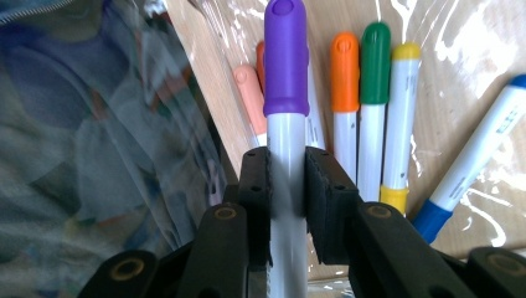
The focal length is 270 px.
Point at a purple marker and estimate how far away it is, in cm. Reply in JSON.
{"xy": [285, 108], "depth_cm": 10.4}
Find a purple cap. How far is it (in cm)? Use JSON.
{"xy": [285, 58], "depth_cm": 10.5}
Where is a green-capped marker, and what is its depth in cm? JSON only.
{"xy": [375, 52], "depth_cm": 15.5}
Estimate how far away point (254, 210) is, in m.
0.08
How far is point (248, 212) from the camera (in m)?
0.08
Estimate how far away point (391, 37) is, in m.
0.17
